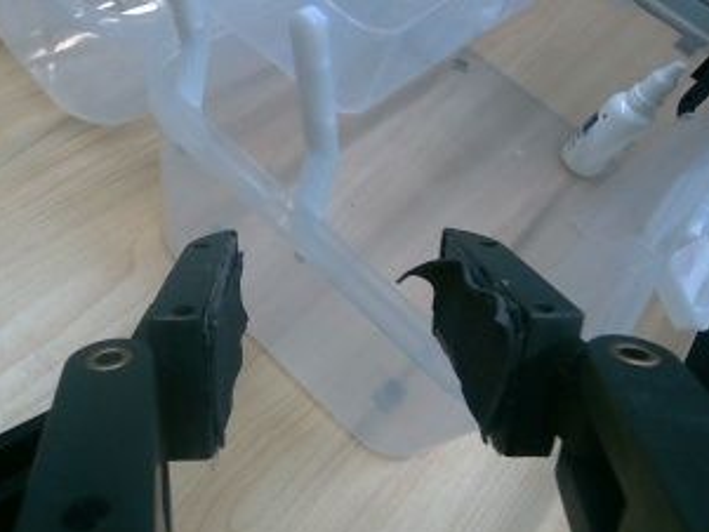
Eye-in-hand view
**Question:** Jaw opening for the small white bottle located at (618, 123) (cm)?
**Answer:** Around 2.8 centimeters, I'd say.

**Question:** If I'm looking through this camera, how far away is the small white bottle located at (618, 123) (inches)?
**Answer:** It's about 12.5 inches away.

